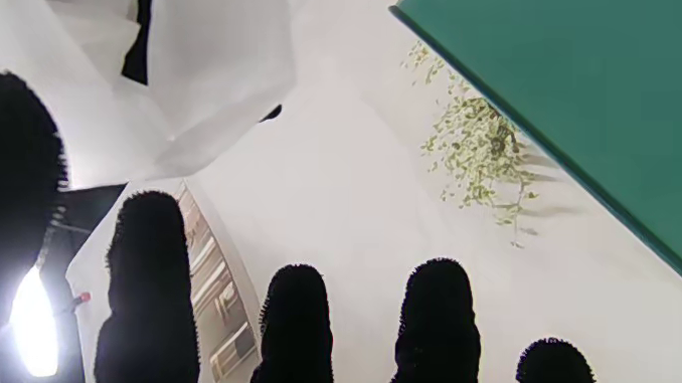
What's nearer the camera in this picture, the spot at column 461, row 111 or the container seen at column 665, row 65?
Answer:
the container seen at column 665, row 65
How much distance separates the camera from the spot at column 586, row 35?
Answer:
255 millimeters
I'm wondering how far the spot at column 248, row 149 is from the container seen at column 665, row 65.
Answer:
854 millimeters
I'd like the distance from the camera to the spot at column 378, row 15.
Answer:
937 millimeters
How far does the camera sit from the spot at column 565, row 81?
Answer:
251 millimeters
